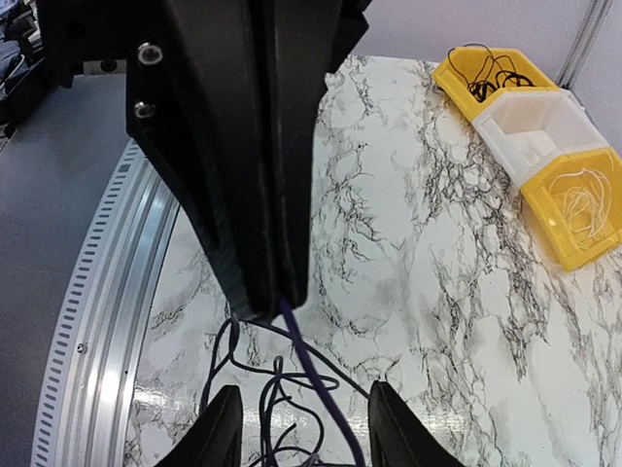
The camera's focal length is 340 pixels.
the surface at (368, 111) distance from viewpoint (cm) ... 46.7
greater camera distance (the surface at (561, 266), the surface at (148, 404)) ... surface at (561, 266)
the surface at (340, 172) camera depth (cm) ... 40.5
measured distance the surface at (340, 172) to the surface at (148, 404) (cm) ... 33.6
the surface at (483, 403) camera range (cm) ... 25.7
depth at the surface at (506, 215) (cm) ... 36.4
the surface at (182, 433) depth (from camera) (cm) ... 25.6
